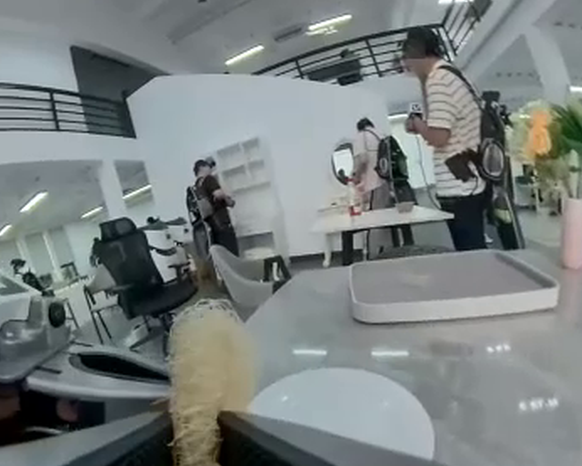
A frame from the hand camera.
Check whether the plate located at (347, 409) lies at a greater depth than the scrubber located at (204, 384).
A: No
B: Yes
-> B
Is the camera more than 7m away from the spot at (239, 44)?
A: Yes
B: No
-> B
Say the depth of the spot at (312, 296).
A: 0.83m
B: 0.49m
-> B
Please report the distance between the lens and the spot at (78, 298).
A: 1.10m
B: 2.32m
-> B
